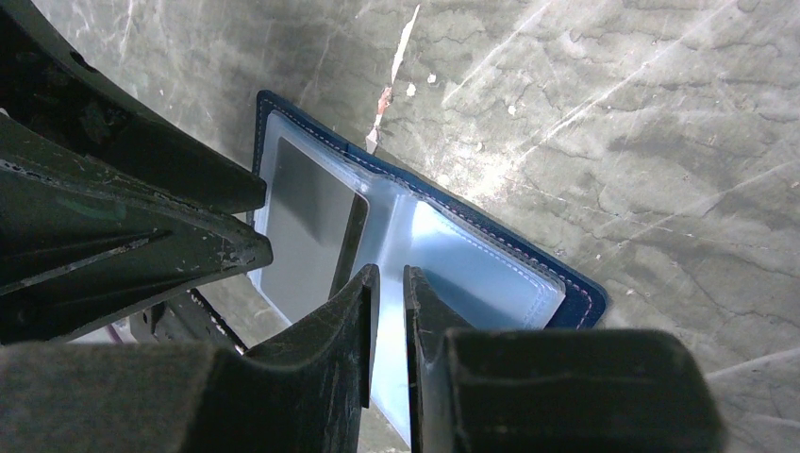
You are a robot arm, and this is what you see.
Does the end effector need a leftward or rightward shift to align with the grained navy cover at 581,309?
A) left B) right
B) right

